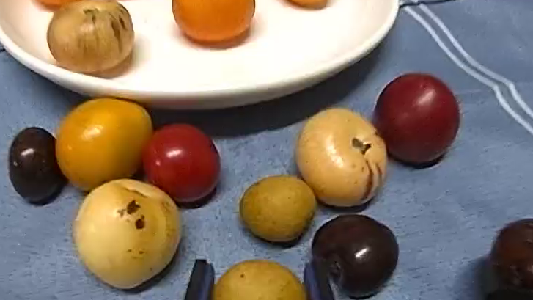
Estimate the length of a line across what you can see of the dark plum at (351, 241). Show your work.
Actual size ≈ 3.1 cm
Edge pixels: (334, 217), (383, 287)
Size in pixels = √((383 − 334)² + (287 − 217)²) = 85 px
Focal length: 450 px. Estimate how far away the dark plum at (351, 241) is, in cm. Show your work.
Distance from the camera = focal length × actual size / size in pixels = 450 × 3.1 / 85 = 16.4 cm
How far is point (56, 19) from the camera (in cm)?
20.3
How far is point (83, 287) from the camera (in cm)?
15.3
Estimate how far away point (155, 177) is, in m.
0.168
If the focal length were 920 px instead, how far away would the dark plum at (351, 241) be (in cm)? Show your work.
Distance from the camera = focal length × actual size / size in pixels = 920 × 3.1 / 85 = 33.6 cm
